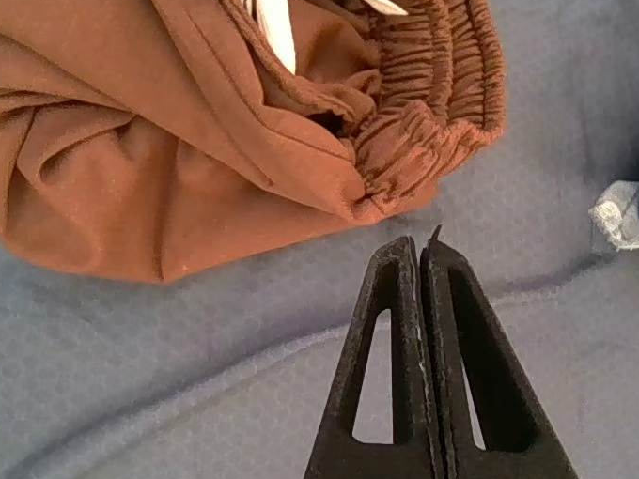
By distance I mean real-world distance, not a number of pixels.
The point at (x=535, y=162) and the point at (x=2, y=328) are 26.4 centimeters apart.
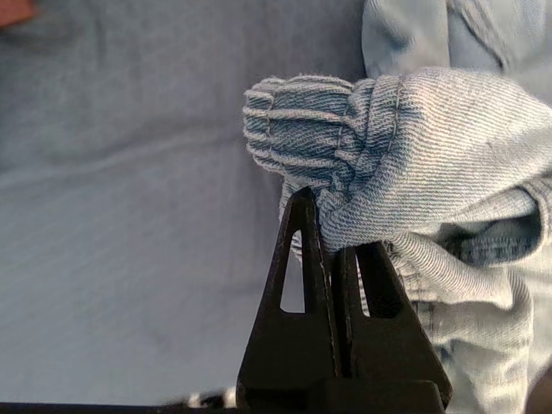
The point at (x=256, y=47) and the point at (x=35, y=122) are 10.0 centimeters apart.
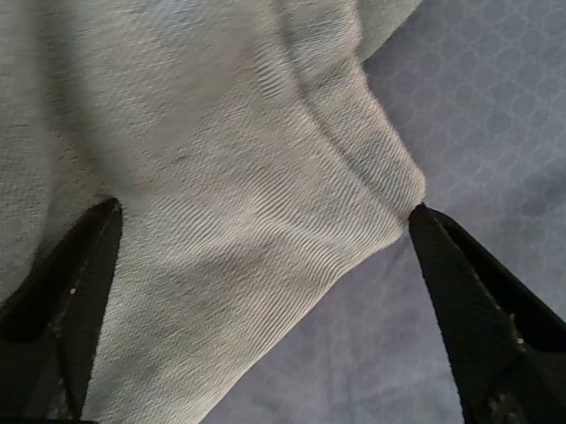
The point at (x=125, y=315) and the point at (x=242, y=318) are 3.2 centimeters apart.
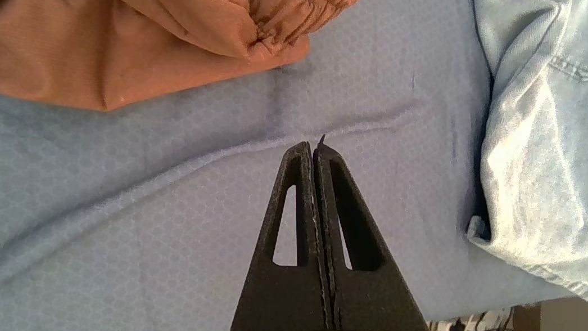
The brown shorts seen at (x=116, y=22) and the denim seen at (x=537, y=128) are 37.8 centimeters apart.
